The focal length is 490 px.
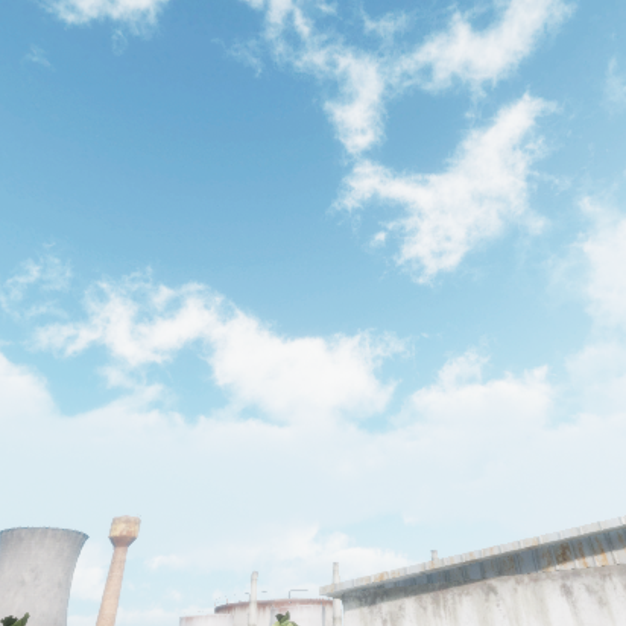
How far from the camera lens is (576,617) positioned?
1053 centimetres

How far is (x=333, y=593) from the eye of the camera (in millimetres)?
12668

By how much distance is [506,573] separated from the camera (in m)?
11.6

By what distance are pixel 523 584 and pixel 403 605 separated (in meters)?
3.05

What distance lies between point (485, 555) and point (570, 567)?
6.64 ft

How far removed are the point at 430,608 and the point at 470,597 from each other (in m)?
1.03

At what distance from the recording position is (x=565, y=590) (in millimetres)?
10883

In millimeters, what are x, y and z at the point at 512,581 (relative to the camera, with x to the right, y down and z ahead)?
(4986, 6674, 11425)

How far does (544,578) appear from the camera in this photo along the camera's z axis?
11.2 metres

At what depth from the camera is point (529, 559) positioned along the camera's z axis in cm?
1151

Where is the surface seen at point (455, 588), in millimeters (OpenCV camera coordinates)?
(3666, 7031, 11857)

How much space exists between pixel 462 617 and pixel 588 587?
306 cm

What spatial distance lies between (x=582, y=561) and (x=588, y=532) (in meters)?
0.83

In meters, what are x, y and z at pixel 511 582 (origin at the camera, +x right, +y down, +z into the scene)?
(4.95, 6.71, 11.42)

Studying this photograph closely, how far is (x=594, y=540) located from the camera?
11153 millimetres

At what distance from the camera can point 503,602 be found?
444 inches

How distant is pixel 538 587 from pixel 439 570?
2.38 metres

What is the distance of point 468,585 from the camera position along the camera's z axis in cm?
1177
